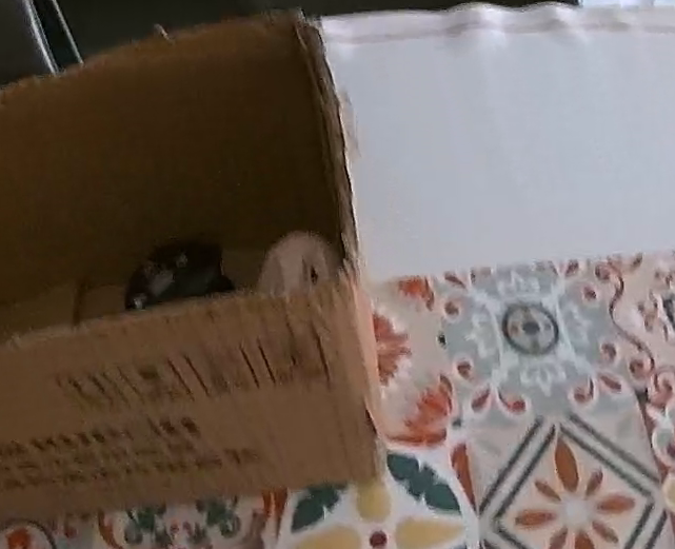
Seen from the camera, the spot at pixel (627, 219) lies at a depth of 36.8 cm.
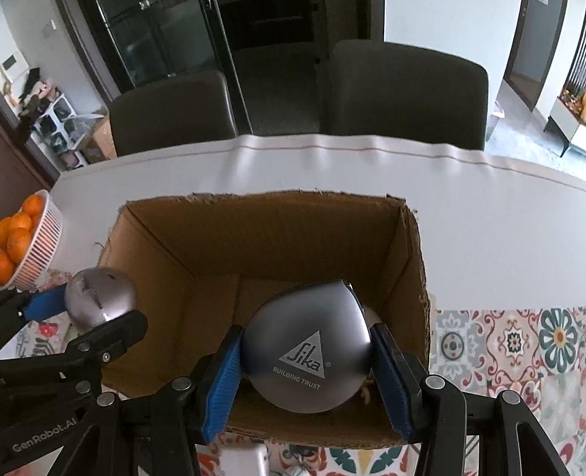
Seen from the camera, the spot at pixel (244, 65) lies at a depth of 239.6 cm.
